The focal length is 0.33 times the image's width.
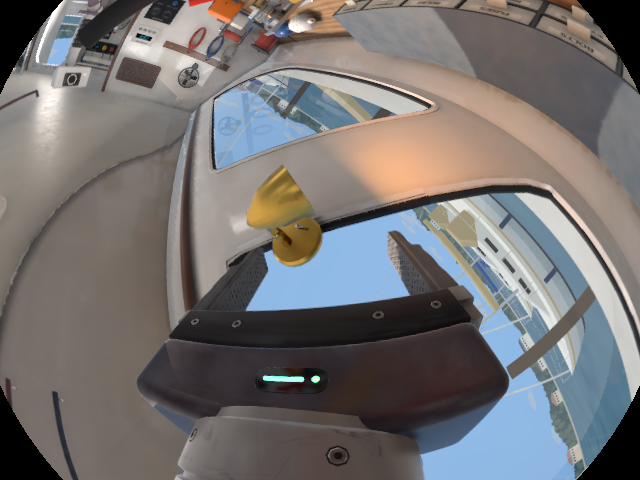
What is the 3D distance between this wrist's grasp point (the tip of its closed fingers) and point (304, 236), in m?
0.129

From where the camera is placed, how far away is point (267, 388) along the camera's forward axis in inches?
1.64

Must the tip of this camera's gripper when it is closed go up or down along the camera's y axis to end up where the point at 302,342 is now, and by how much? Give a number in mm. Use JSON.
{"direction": "down", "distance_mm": 20}

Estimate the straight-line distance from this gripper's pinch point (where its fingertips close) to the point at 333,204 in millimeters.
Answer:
166

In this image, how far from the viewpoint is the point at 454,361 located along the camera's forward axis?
39mm

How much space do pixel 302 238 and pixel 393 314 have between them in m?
0.253

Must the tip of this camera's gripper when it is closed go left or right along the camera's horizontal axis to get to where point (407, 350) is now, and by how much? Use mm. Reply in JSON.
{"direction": "right", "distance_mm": 18}

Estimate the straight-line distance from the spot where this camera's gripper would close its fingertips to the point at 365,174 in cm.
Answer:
21.1

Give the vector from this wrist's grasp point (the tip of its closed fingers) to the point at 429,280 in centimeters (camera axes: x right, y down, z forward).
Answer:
(5.0, 0.9, -9.0)

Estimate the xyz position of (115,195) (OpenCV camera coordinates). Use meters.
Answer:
(-0.680, -0.148, 0.459)

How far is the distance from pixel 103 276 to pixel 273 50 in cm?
202.7

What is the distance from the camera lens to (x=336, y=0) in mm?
396

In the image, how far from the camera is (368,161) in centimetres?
35.3

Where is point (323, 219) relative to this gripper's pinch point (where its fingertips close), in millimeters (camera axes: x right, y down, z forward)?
(1, -42, 140)

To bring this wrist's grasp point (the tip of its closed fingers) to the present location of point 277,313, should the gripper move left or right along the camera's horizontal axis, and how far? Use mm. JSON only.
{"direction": "left", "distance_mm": 20}

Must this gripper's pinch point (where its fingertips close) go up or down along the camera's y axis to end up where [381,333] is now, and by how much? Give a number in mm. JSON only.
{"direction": "down", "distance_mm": 17}

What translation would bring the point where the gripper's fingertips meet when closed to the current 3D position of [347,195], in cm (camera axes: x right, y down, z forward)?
(4.0, -8.3, 14.9)

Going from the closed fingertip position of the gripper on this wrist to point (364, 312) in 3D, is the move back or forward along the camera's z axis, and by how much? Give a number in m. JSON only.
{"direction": "back", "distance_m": 0.118}

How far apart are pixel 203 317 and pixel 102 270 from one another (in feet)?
1.724

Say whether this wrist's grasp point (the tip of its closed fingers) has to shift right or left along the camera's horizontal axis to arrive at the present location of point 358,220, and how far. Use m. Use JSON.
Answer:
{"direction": "right", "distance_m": 0.053}
